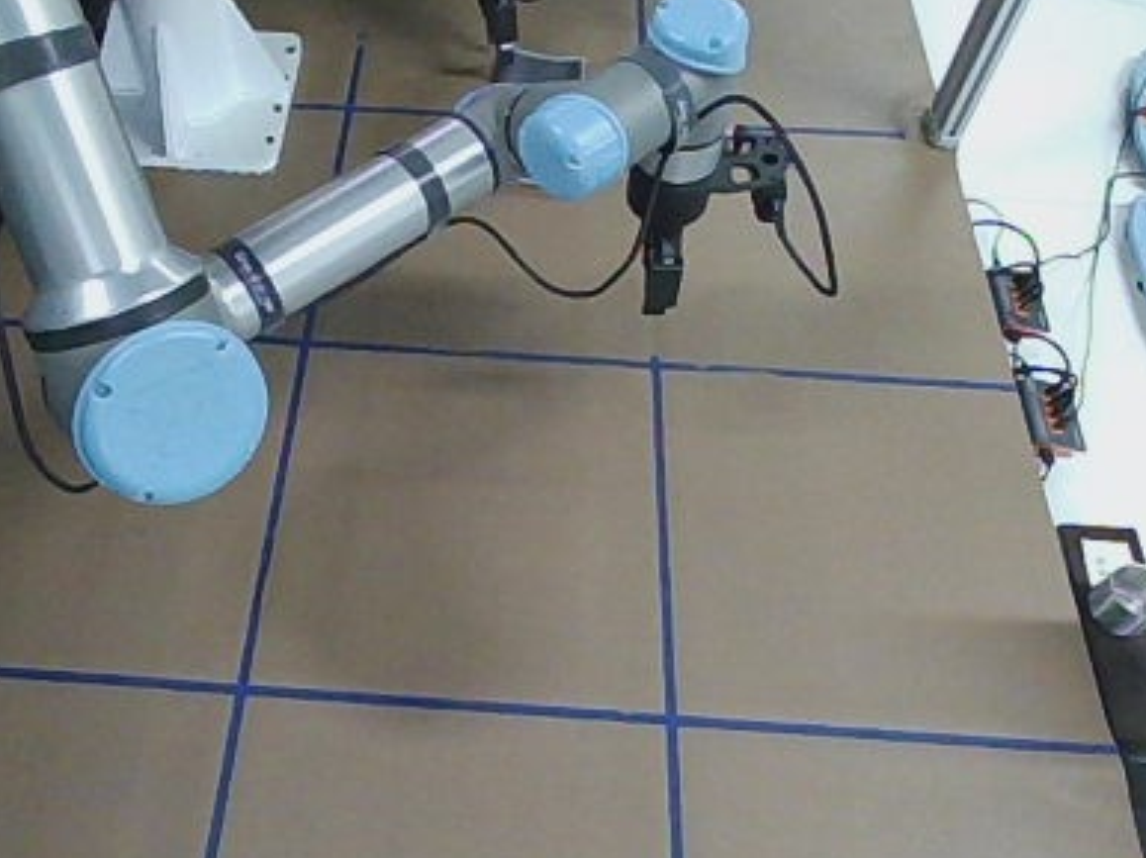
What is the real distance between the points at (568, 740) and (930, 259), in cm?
74.7
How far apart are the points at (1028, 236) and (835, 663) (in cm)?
76.1
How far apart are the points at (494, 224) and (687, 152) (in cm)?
45.9
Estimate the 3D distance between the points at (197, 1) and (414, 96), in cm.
32.5
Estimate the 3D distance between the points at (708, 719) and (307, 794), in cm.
36.9
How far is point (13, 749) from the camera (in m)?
0.991
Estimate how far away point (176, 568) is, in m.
1.092
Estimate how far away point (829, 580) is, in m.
1.086
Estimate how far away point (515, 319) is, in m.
1.271
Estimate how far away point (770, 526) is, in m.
1.121
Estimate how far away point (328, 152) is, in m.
1.437
